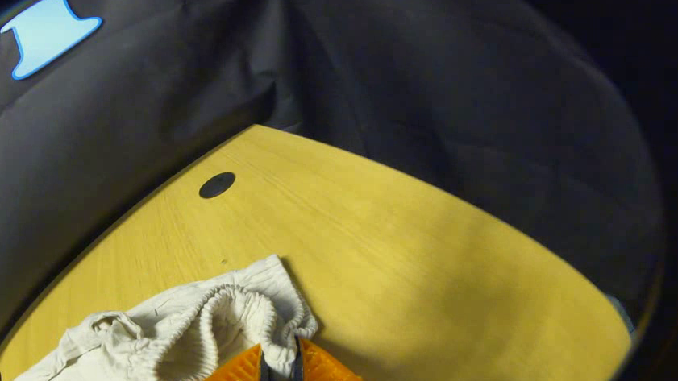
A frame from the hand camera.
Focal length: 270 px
Query: Please compute the straight-line distance between the surface at x=293, y=148 and the surface at x=397, y=374. Measure in inches. Leave out the unit.
Result: 12.3
Query: What's the camera depth reading for the surface at x=397, y=374? Measure in inches. Leave out the unit.
Result: 4.2
Query: If I'm looking through this camera, how far away is the surface at x=292, y=108? Measure in inches. Leave out the unit.
Result: 20.2
Query: Say the depth of the surface at x=148, y=265. Measure in inches. Leave out the unit.
Result: 8.5
Query: What distance is the surface at x=146, y=190 from the camera at? Measure in inches. Leave out the unit.
Result: 14.5
Query: Quick one: the surface at x=239, y=187 or the surface at x=293, y=148, which is farther out from the camera?
Result: surface at x=293, y=148
